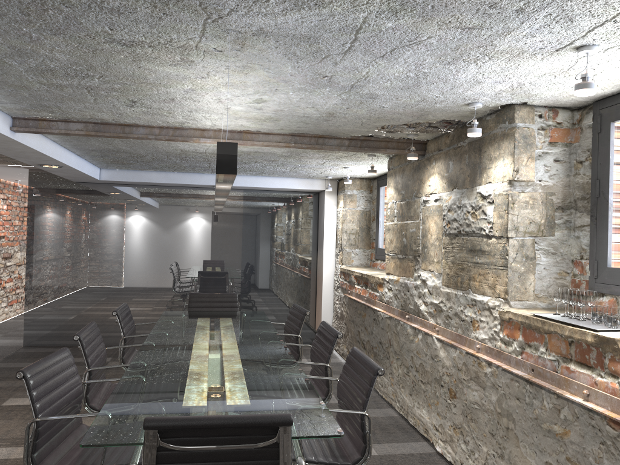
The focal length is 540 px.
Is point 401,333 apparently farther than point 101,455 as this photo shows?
Yes

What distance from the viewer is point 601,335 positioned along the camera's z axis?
83.1 inches

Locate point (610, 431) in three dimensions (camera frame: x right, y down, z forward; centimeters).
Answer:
(115, 76, 206)

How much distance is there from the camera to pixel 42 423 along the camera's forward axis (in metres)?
2.23

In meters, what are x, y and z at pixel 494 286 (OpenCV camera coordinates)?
(1.01, 0.29, 2.96)

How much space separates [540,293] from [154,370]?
2.07 meters

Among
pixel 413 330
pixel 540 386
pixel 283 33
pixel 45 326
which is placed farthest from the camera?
pixel 45 326

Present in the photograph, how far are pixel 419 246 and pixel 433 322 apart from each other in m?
0.59

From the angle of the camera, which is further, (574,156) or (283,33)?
(574,156)

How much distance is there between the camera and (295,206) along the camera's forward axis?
7063mm

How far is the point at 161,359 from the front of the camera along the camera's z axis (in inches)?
118

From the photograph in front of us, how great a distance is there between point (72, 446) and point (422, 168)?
9.44 feet

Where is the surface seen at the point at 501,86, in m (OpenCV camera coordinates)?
(0.90, -0.69, 2.53)

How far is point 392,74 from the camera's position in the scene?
7.83 feet

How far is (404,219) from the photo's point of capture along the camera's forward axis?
172 inches

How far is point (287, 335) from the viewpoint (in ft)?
13.6

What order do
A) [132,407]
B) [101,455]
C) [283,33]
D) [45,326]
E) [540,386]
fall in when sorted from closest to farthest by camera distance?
1. [283,33]
2. [132,407]
3. [101,455]
4. [540,386]
5. [45,326]

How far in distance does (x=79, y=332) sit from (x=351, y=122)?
205 centimetres

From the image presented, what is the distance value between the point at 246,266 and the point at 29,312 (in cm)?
267

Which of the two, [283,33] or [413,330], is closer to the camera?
[283,33]

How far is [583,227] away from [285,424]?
1.95m

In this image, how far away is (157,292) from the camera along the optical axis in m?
6.77

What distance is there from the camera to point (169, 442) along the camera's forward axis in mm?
1748
